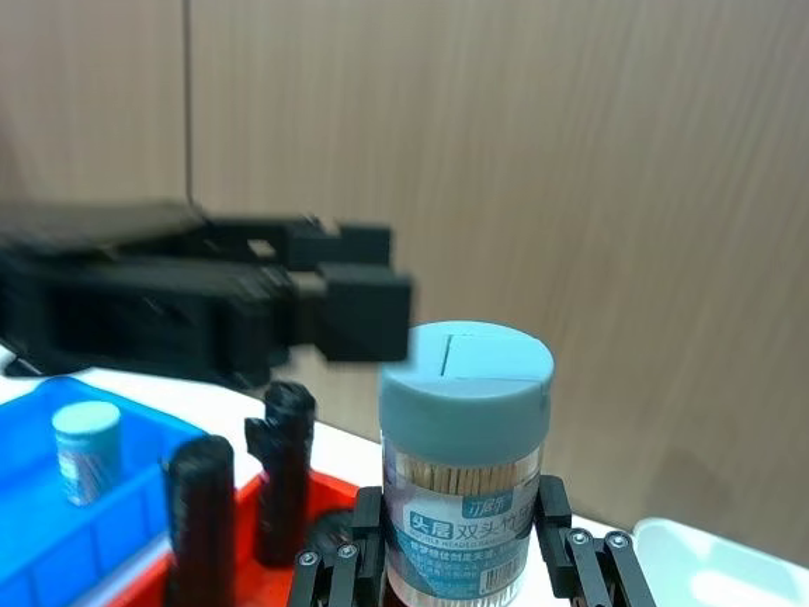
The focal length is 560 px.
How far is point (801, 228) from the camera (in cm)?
44.2
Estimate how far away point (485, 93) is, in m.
0.490
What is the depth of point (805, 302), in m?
0.458
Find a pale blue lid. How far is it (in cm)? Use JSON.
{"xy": [467, 402], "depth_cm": 12.0}
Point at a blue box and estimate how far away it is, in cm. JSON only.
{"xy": [61, 547], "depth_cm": 37.4}
